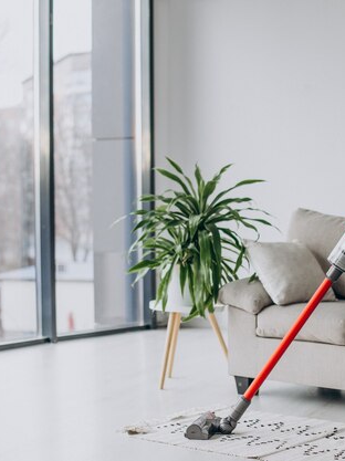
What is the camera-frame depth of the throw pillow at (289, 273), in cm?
355.1
